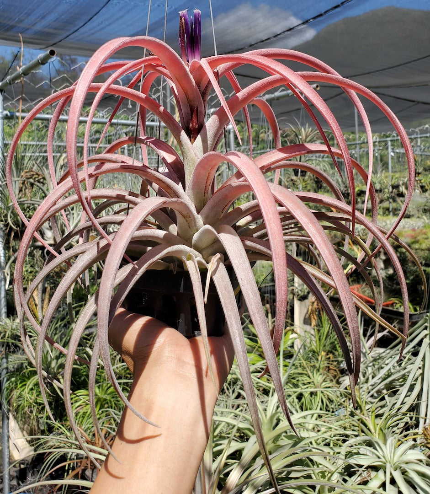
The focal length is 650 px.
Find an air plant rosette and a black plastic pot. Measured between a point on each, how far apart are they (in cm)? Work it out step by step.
Air plant rosette: pixel (204, 204), depth ~ 51.9 cm
Black plastic pot: pixel (175, 302), depth ~ 53.1 cm
Offset in the image plane ~ 8.2 cm
Depth offset = 53.1 - 51.9 = 1.2 cm
Straight-line distance = sqrt(offset in the image plane**2 + depth offset**2) = sqrt(8.2**2 + 1.2**2) = 8.3 cm
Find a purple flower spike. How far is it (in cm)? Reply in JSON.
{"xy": [190, 35], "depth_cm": 54.0}
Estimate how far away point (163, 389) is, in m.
0.487
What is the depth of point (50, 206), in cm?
48.6
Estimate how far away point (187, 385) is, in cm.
48.9
